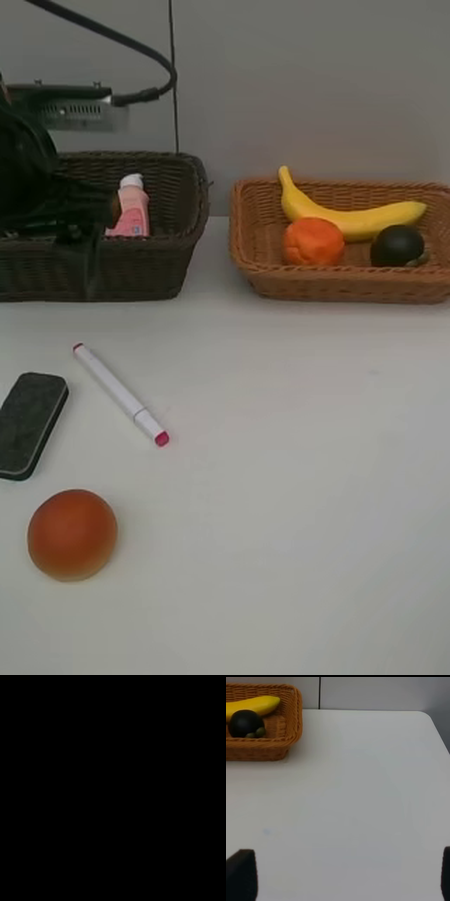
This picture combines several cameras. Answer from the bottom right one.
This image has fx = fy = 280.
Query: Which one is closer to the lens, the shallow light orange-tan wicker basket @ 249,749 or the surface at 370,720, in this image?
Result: shallow light orange-tan wicker basket @ 249,749
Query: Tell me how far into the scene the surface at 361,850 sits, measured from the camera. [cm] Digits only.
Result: 41.7
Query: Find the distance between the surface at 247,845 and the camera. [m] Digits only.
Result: 0.410
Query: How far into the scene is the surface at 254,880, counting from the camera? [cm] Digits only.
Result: 11.6
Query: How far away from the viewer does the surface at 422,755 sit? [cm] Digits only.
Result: 58.3
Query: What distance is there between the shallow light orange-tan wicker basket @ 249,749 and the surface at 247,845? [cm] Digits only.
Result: 16.6
